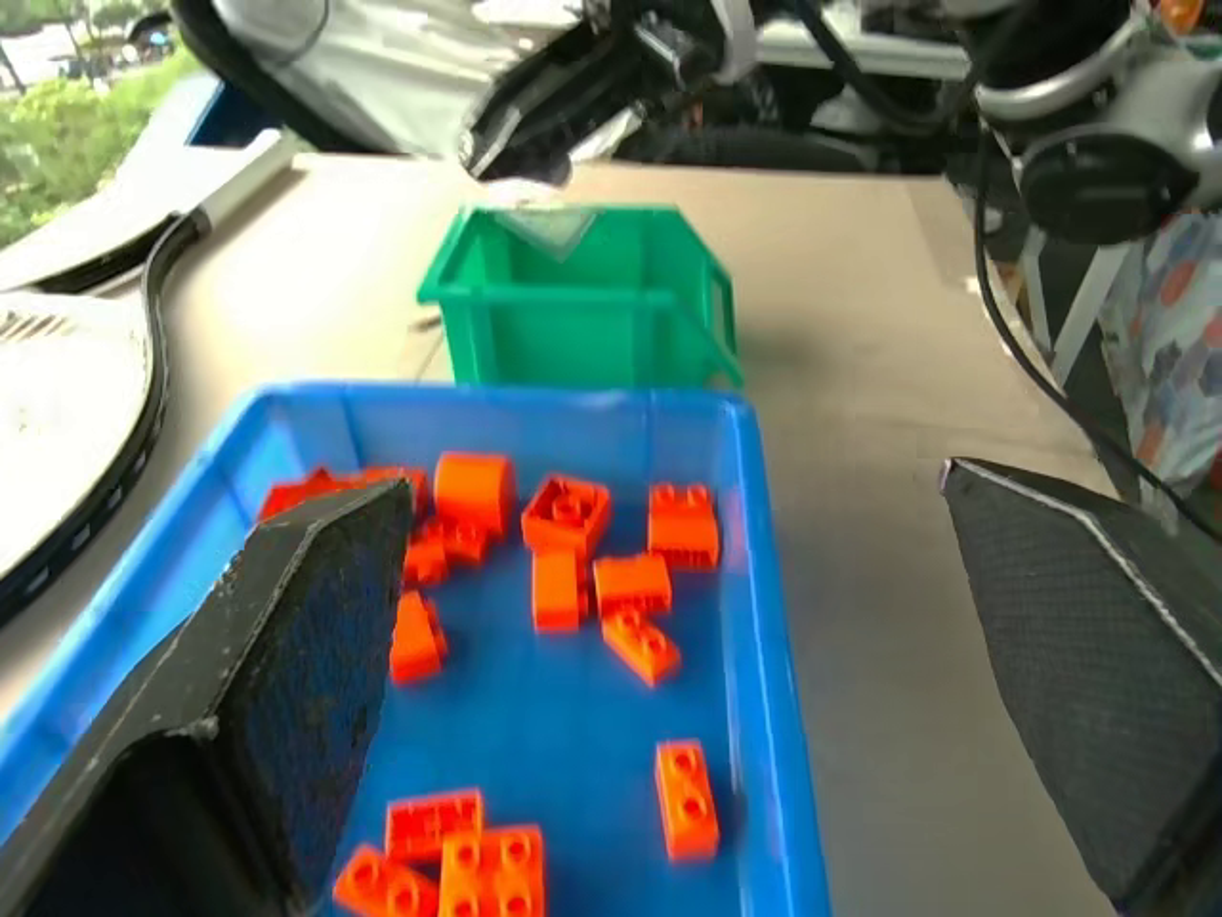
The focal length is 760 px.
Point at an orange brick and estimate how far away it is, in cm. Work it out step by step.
Pixel: (680, 772)
Endpoints: (677, 741), (695, 858)
Size in pixels = √((695 − 677)² + (858 − 741)²) = 118 px
Physical size ≈ 3.5 cm
Depth = focal length × physical size / size in pixels = 760 × 3.5 / 118 = 22.5 cm
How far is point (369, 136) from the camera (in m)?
1.094
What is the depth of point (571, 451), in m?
0.339
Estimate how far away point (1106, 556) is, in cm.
6.8
